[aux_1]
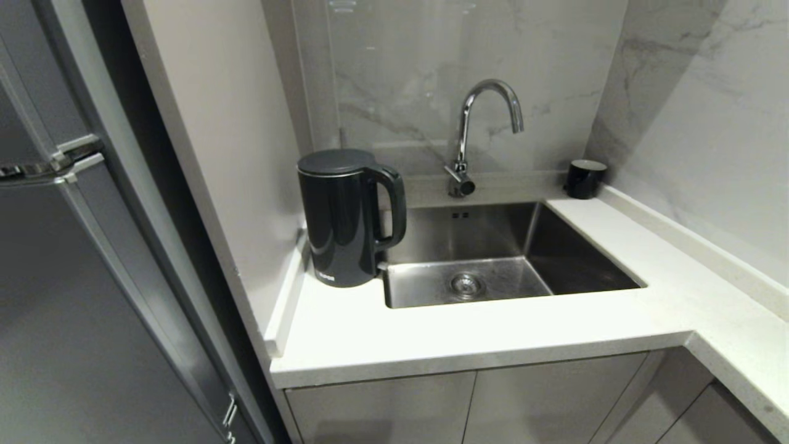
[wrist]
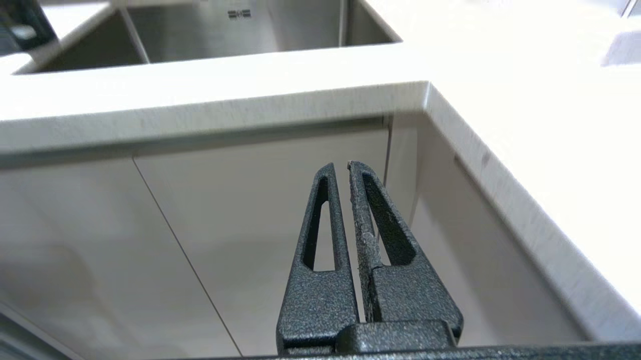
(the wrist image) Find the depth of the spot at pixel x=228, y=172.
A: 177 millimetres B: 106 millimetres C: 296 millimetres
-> C
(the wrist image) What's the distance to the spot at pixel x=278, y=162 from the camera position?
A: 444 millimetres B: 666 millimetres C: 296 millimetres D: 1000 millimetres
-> C
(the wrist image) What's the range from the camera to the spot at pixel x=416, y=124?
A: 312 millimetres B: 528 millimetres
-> A
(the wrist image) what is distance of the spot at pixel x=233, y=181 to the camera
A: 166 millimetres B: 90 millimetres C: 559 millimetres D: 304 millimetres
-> D
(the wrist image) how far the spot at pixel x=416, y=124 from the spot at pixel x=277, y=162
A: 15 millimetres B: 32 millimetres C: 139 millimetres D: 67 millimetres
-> C
